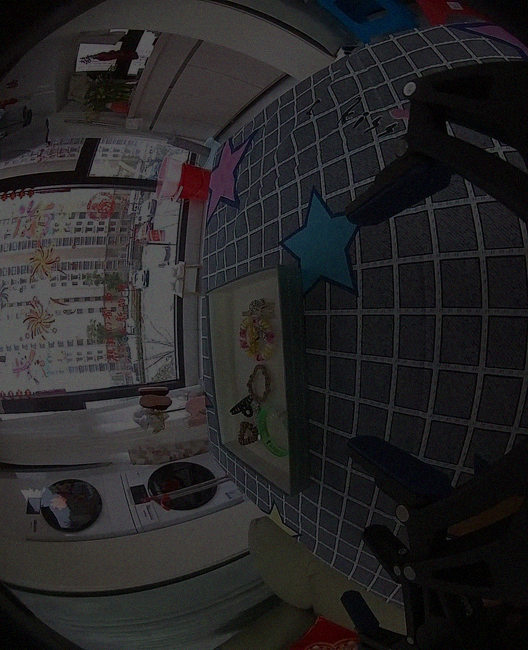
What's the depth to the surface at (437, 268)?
16.2cm
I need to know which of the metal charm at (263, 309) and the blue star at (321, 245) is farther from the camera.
the metal charm
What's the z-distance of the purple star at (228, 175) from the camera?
42.2cm
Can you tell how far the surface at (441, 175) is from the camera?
5.2cm
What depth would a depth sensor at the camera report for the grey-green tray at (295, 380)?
27.4cm
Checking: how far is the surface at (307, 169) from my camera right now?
26.0cm
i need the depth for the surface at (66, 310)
143.3cm
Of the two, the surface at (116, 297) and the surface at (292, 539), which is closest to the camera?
the surface at (292, 539)
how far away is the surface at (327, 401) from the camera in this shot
26.5cm
